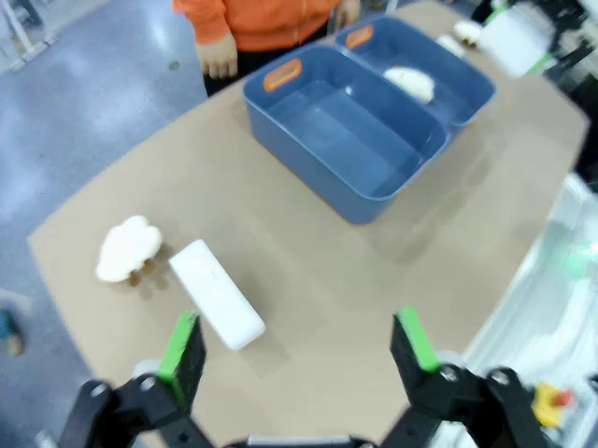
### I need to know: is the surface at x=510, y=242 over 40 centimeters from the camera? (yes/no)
Yes.

